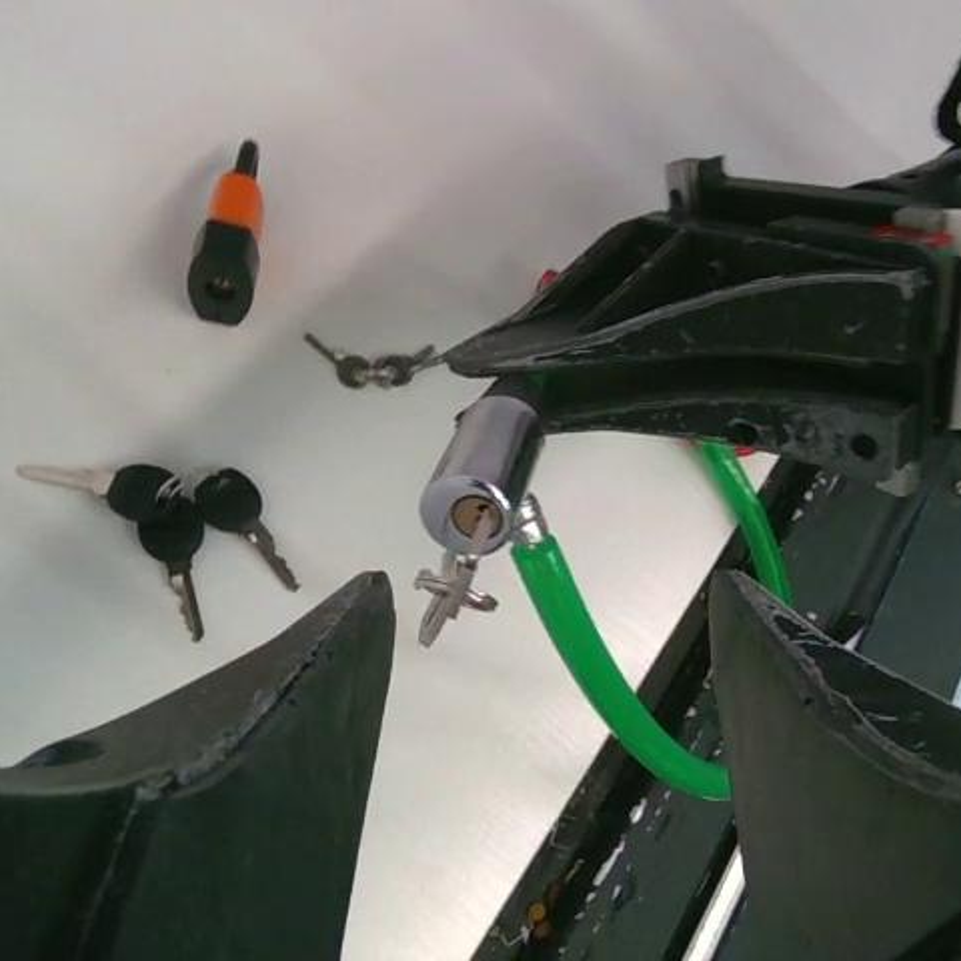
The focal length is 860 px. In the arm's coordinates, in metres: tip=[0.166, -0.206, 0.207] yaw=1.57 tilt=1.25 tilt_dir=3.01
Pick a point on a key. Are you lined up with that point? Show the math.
Key: at (225, 495)
Spot straight below the gripper: (365, 694)
Error right in the picture ≈ -0.058 m
Error up in the picture ≈ 0.070 m
Picture right, in the arm's axes = (cos(yaw), sin(yaw)) = (cos(1.57), sin(1.57)) = (0.001, 1.000)
Picture up, in the arm's axes = (-sin(yaw), cos(yaw)) = (-1.000, 0.001)
Move = error right × picture right + error up × picture up = -0.058 × (0.001, 1.000) + 0.070 × (-1.000, 0.001) = (-0.070, -0.058) m
New position = tip + move = (0.166, -0.206) + (-0.070, -0.058) = (0.096, -0.264) m
Distance to move = √((-0.070)² + (-0.058)²) = 0.091 m
Lined up (within 0.02 m)? 0.091 ≥ 0.02, so no
